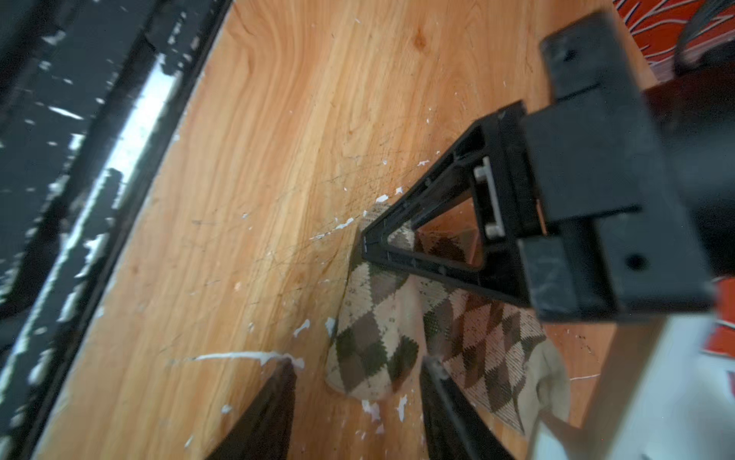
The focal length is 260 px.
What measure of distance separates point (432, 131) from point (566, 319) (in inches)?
6.38

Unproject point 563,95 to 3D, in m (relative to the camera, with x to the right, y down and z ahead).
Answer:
(0.050, -0.029, 0.063)

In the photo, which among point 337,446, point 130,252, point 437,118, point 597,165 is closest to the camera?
point 597,165

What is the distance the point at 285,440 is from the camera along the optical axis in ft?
0.270

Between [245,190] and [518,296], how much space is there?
4.84 inches

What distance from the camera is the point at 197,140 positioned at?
0.395ft

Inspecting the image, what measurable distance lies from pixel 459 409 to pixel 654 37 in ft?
2.699

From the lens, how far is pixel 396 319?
132 mm

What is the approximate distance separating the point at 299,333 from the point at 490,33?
298 millimetres

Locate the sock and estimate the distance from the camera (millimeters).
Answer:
(373, 338), 125 millimeters

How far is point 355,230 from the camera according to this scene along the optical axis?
0.518ft

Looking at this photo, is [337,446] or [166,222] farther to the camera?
[337,446]

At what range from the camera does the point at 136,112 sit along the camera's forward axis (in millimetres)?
113

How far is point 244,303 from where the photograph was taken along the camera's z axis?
0.124 m

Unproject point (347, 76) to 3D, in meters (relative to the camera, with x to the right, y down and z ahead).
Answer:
(-0.007, -0.087, 0.165)

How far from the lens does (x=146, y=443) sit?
10.3 cm

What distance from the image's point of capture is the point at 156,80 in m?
0.117

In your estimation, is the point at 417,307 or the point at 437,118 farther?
the point at 437,118
